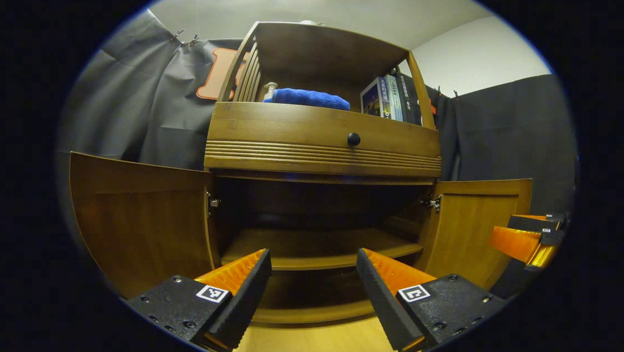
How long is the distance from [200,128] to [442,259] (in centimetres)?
91.8

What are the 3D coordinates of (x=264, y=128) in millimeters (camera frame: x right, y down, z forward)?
(-87, -96, 303)

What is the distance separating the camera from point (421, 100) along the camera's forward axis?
42.6 cm

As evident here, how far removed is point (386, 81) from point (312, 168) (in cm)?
51.2

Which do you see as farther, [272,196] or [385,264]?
[272,196]

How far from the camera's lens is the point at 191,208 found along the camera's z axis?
0.768ft

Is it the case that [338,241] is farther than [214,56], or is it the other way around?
[214,56]

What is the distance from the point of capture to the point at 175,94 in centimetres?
50.9

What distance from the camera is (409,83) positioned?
50.4 centimetres

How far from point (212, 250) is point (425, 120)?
2.136ft

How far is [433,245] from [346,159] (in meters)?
0.349

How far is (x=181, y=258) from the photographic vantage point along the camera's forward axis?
18.2 cm

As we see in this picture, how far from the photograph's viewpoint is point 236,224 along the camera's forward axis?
0.508 m

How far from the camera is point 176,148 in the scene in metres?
0.516

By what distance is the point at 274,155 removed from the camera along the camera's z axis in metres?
0.303

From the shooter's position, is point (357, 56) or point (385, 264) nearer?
point (385, 264)

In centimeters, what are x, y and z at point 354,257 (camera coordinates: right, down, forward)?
(10.0, 22.2, 37.6)

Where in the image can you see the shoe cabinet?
(323, 144)
